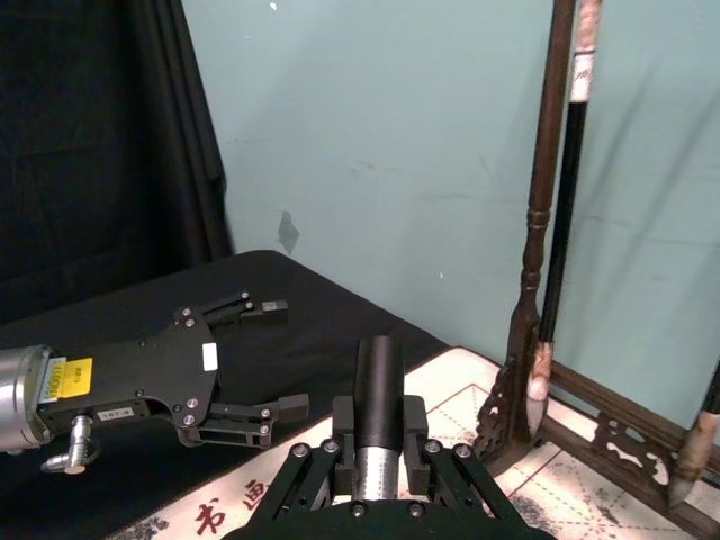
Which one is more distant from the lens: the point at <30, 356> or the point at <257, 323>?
Looks like the point at <257, 323>.
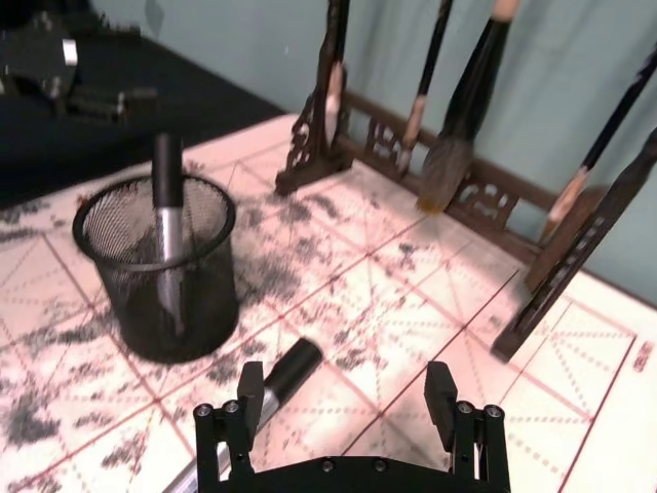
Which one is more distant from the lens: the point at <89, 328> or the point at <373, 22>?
Looks like the point at <373, 22>.
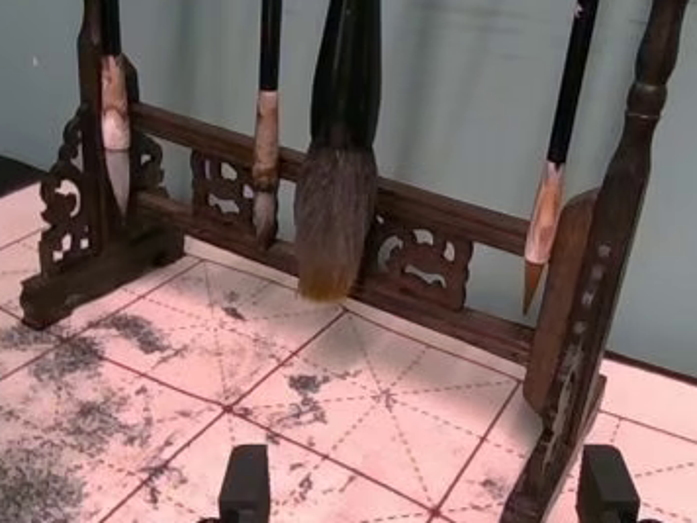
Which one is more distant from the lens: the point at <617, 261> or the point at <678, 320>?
Looks like the point at <678, 320>.
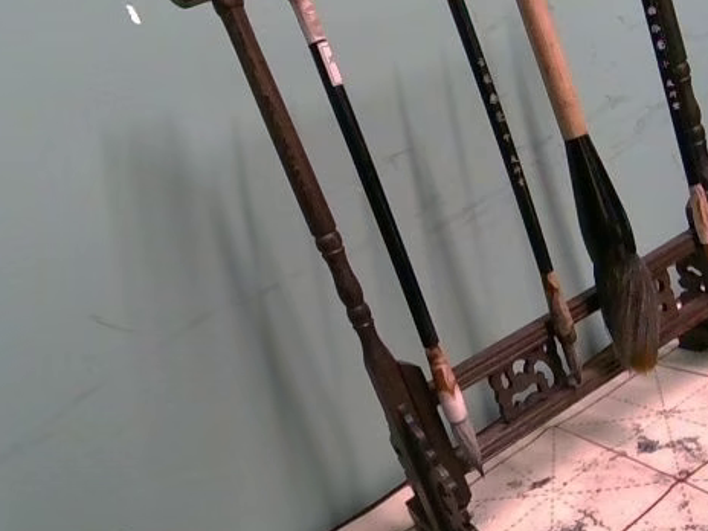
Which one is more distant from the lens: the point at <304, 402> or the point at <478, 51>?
Looks like the point at <304, 402>.
